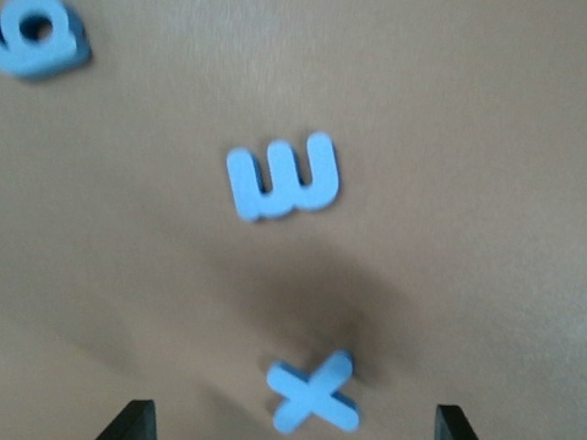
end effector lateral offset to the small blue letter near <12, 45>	Left: 3.7 inches.
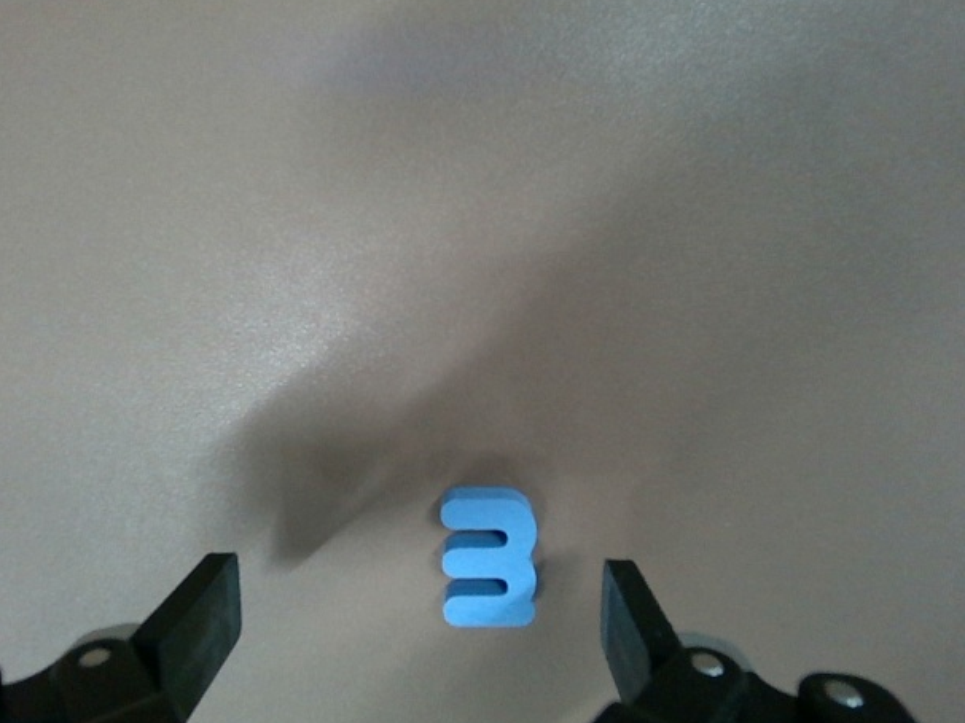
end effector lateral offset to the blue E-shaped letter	Right: 0.7 inches.
